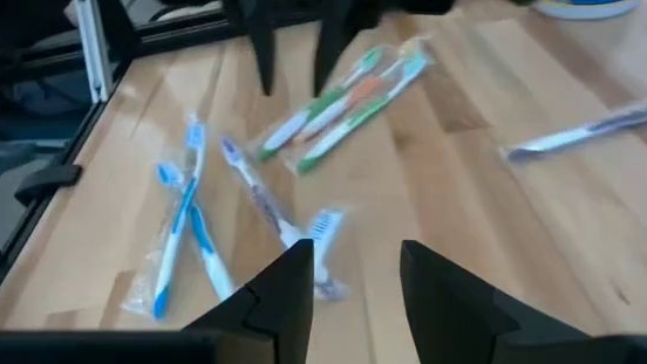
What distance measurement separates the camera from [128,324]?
246 millimetres

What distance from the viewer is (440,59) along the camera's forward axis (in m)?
0.408

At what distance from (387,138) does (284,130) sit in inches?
3.74

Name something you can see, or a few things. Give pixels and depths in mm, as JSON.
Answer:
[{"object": "blue brushes", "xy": [179, 218], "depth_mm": 287}]

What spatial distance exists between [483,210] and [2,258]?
381mm

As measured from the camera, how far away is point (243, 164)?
329 millimetres

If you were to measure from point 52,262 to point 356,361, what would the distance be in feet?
0.826

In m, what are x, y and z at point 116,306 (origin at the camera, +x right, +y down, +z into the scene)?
(-0.142, 0.085, 0.257)

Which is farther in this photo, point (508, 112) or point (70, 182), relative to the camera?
point (70, 182)

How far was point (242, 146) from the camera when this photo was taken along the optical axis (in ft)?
1.182

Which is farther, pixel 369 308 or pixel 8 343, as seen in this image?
pixel 369 308

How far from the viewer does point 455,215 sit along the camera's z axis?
26.3 centimetres

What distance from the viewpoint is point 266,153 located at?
344 mm

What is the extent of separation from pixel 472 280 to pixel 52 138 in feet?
4.554

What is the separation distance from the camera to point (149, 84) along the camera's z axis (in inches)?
19.16

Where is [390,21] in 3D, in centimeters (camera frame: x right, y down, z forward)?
(8.6, -20.5, 49.0)

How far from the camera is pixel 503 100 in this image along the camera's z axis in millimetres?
342

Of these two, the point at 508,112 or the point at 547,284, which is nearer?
the point at 547,284
